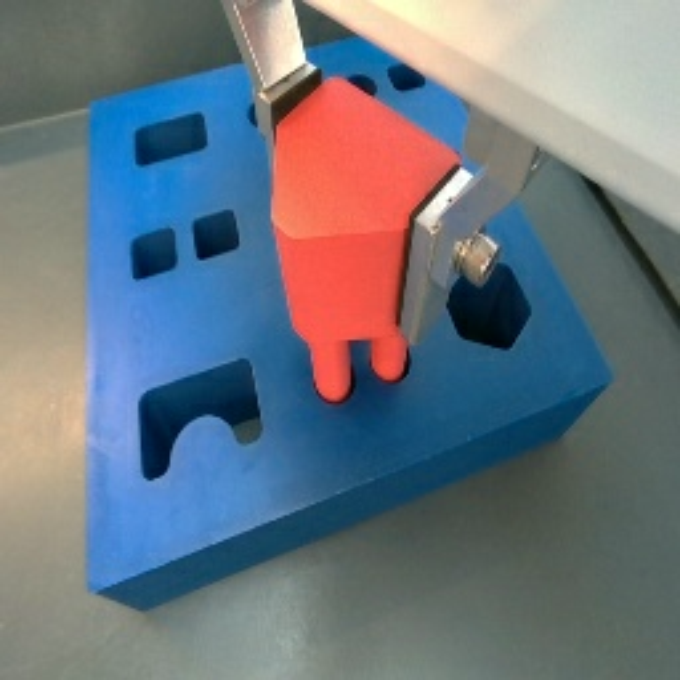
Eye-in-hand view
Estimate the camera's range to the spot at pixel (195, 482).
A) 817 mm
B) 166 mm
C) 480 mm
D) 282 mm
B
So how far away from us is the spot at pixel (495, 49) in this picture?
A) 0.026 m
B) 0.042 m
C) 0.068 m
C
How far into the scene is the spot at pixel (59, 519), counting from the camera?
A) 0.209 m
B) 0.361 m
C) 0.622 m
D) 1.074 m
A
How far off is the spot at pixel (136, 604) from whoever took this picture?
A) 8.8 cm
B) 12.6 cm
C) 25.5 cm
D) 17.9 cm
D
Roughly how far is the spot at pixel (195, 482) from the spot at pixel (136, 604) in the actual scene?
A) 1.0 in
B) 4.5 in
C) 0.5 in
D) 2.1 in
D
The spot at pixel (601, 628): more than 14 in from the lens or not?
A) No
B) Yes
A
